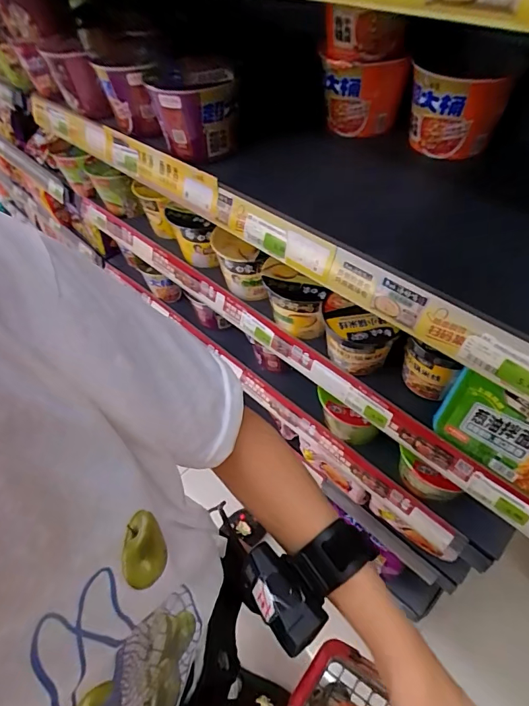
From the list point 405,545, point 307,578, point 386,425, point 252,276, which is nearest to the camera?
point 307,578

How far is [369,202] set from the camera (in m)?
0.64

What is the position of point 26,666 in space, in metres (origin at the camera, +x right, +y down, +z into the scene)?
(-0.099, 0.130, 0.174)

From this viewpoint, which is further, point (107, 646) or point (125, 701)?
point (125, 701)

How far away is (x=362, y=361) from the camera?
0.61m

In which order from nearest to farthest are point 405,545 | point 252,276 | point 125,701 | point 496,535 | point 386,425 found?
point 125,701
point 386,425
point 252,276
point 496,535
point 405,545

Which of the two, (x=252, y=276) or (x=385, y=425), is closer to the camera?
(x=385, y=425)

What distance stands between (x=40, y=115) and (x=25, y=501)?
0.93 meters

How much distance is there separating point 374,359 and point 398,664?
386mm

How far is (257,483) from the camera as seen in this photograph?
34.1cm

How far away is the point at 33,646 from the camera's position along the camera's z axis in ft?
0.58

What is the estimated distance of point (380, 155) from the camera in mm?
672

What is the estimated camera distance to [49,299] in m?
0.20

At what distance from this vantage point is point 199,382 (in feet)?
0.97

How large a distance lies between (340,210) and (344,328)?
22.1cm

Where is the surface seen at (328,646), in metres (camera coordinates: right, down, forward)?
(0.075, 0.341, 0.485)

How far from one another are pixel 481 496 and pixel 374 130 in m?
0.57

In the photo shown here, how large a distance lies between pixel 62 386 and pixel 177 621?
0.619ft

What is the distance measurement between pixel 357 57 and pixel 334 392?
1.571 ft

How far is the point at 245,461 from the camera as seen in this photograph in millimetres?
345

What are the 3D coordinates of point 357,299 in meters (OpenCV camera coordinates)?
(0.110, -0.063, 0.494)

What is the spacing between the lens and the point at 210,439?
0.960 ft

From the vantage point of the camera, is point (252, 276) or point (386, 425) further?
point (252, 276)
